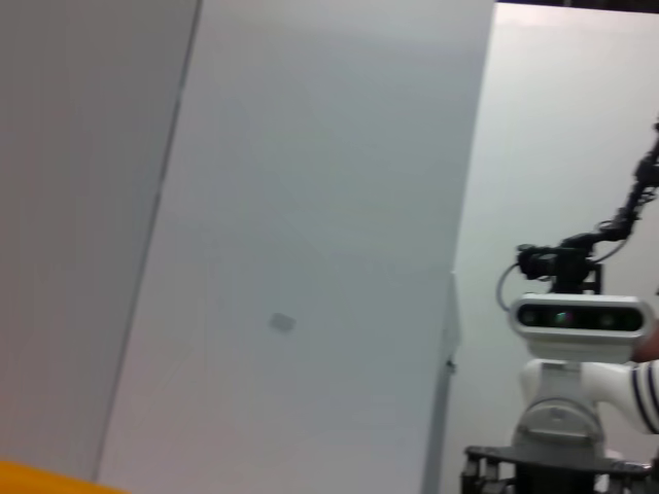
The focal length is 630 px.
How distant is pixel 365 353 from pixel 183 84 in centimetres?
43.2

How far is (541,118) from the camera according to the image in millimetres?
2231

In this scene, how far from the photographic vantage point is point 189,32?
0.855 metres

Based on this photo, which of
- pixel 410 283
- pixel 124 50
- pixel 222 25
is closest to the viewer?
pixel 124 50

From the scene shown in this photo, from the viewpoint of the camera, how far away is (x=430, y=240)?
0.784 m

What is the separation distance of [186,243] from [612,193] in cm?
178.4

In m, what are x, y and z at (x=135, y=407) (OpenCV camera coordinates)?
(-0.235, 0.198, 0.794)

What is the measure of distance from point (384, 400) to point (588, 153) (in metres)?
1.739

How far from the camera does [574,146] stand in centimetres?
219.8

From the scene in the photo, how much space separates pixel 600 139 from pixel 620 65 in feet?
0.953

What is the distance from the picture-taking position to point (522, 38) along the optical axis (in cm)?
230.4

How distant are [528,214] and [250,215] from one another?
1.580 m

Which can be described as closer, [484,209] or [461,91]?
[461,91]

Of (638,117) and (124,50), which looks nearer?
(124,50)

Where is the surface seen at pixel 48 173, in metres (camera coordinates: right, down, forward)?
(-0.263, -0.074, 0.608)

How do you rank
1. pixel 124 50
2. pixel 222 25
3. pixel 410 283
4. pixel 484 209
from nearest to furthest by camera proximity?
pixel 124 50, pixel 410 283, pixel 222 25, pixel 484 209

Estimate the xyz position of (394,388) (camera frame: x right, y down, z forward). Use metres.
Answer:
(0.088, 0.168, 0.761)

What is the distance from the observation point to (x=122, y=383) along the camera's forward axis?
0.800m

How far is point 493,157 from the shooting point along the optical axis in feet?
7.291

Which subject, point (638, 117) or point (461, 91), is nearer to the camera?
point (461, 91)

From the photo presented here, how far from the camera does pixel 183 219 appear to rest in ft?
2.699

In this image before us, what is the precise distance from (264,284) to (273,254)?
4.0 cm

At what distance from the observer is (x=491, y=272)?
214.9 centimetres
